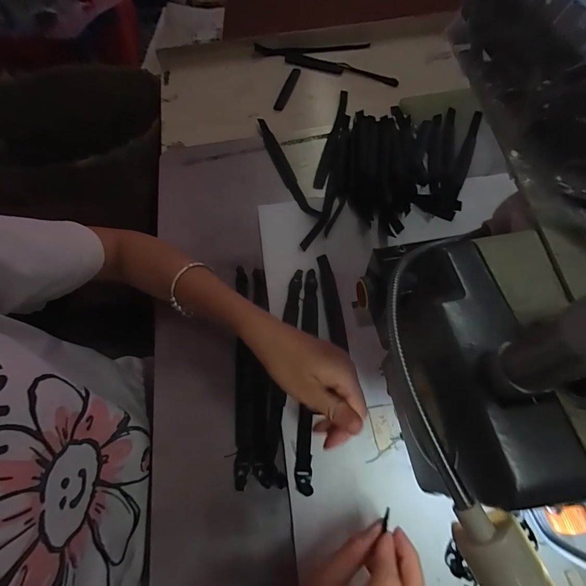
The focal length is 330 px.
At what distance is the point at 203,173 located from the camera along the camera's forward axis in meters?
0.510

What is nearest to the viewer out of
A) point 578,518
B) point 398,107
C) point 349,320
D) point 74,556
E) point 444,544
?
point 578,518

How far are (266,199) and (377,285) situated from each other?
0.302m

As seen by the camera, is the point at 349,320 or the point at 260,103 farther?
the point at 260,103

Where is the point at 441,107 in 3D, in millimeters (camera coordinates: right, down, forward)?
(244, -305, 550)

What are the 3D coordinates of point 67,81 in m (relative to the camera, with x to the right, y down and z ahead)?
(-0.431, -0.404, 0.638)

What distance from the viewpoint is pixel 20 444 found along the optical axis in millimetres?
215

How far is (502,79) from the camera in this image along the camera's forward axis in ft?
0.620

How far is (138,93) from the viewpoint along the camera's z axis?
0.627 m

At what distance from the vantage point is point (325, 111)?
0.562 m

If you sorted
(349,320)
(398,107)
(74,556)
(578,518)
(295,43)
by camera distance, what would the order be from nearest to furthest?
(578,518) → (74,556) → (349,320) → (398,107) → (295,43)

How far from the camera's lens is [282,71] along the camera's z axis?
606 mm

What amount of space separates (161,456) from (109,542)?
0.099 meters

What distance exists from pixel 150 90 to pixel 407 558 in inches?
30.00

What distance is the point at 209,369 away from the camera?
0.414 m

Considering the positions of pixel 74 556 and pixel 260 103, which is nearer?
pixel 74 556

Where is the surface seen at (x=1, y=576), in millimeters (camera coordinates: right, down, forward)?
(-166, 161, 190)

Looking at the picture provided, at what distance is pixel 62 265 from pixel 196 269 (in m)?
0.113

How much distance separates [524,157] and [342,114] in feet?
1.497

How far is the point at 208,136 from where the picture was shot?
1.764ft

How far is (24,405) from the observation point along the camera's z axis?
0.733 ft

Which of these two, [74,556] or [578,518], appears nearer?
[578,518]

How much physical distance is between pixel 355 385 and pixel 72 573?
252mm
